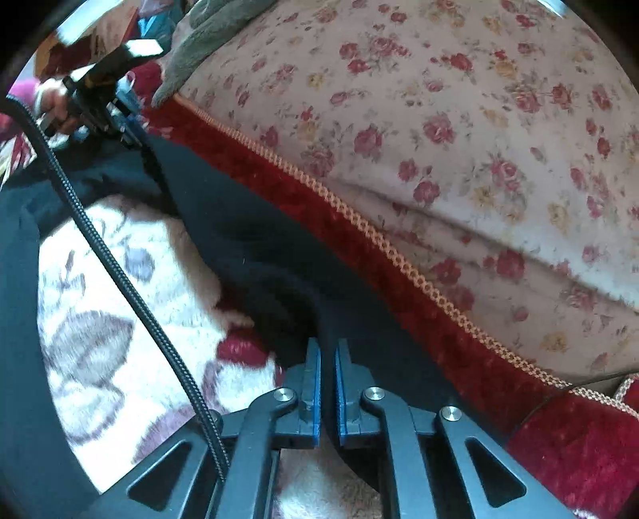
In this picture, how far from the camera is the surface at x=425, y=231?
Approximately 0.175 m.
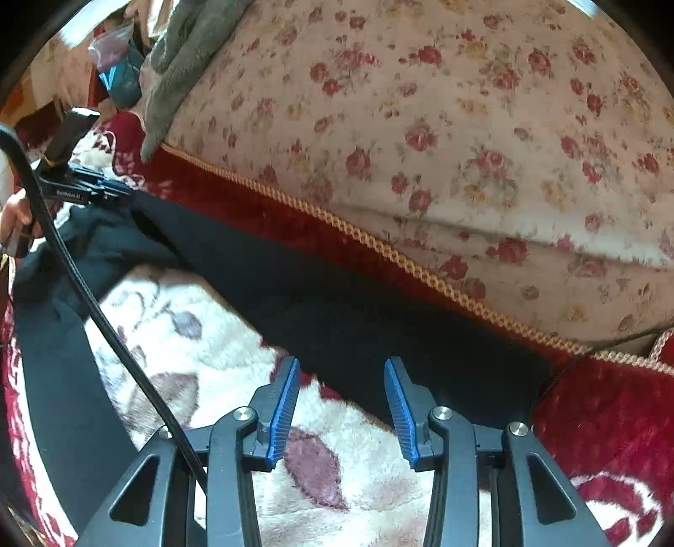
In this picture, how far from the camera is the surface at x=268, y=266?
Approximately 0.196 m.
